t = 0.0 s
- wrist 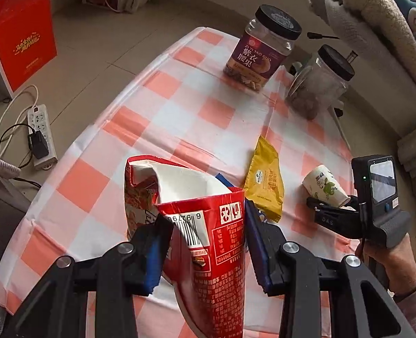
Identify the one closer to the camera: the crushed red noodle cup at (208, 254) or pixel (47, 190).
The closer one is the crushed red noodle cup at (208, 254).
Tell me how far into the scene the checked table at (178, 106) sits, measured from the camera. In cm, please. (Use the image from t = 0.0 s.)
Estimated at 35.6 cm.
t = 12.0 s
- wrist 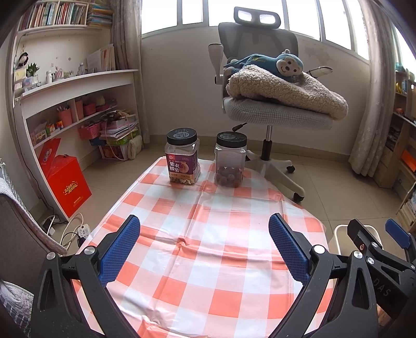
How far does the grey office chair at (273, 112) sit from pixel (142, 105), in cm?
It comes to 116.3 cm.
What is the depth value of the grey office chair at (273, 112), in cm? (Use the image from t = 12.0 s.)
The camera is 49.5 cm from the grey office chair at (273, 112).
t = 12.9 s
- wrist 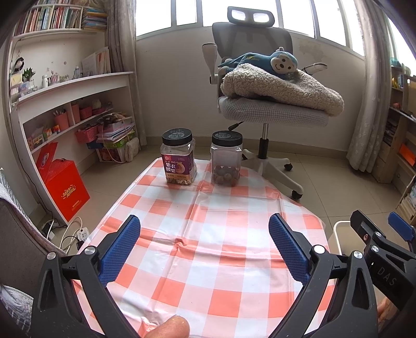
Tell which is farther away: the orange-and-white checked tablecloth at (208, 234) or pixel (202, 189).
Farther: pixel (202, 189)
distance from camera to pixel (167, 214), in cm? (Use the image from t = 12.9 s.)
Roughly 43.2 cm from the viewpoint.
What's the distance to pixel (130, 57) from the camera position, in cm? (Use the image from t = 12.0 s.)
Around 100.3 cm.
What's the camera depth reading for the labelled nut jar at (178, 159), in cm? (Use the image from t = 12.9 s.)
Close to 48.5 cm.
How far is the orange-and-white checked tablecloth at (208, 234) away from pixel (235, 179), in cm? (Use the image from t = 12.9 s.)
It comes to 21.9 cm.
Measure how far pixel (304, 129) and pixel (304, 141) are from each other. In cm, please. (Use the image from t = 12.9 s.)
approx 12.1 cm
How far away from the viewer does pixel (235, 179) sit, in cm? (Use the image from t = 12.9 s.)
I'd say 52.4 cm.
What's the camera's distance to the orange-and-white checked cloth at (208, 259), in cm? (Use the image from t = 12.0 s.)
That's 31.1 cm.
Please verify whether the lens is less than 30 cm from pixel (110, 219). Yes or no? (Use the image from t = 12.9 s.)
no
